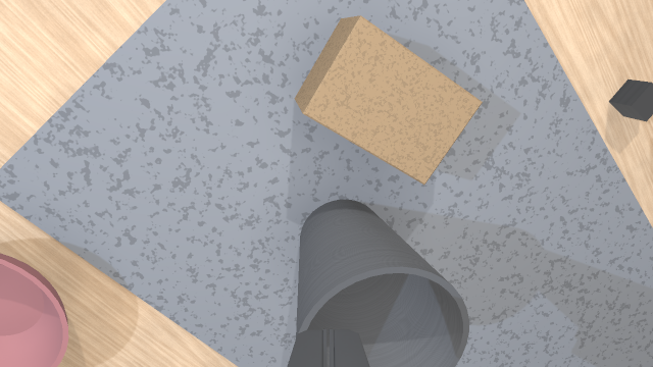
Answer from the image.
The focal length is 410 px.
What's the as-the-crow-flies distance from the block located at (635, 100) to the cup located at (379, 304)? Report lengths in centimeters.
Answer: 20.4
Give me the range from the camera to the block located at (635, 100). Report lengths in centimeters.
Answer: 25.3
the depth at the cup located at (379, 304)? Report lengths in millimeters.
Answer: 245
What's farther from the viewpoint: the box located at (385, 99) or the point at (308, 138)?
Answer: point at (308, 138)
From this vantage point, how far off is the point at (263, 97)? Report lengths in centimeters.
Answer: 23.2
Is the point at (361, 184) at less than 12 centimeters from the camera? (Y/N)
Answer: N
